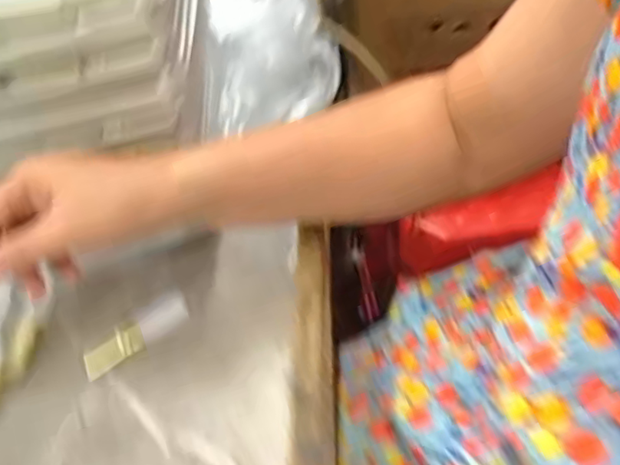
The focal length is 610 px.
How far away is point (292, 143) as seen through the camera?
1.235 ft

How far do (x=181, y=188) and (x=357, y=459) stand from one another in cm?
21.0

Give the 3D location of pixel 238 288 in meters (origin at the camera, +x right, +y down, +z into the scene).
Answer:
(-0.051, 0.040, 0.436)

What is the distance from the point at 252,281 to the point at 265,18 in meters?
0.228

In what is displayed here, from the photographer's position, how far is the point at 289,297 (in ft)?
1.436

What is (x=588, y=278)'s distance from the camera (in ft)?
0.787

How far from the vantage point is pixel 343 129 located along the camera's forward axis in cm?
38.3

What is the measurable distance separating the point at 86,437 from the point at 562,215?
29.8 centimetres

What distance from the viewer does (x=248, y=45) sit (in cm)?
50.9

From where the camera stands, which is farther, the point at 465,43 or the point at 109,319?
the point at 465,43

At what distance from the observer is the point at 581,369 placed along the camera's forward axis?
0.247 meters

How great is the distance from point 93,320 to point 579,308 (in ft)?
1.074

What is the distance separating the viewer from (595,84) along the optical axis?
252 millimetres

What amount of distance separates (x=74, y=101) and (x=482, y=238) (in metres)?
0.447

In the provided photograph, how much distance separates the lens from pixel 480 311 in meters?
0.415

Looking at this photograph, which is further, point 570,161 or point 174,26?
point 174,26

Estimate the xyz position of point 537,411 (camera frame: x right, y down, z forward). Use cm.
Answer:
(9.0, 7.1, 24.4)

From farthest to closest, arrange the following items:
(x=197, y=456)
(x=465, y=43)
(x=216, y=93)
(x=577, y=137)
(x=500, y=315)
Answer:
(x=465, y=43) > (x=216, y=93) > (x=500, y=315) > (x=197, y=456) > (x=577, y=137)

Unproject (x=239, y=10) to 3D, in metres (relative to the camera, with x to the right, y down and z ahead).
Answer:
(-0.060, -0.186, 0.514)

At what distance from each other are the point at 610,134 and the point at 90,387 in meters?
0.334

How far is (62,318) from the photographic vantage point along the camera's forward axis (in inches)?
17.03

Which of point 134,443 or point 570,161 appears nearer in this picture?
point 570,161

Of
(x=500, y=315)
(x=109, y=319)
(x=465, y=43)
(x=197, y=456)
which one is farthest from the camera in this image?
(x=465, y=43)
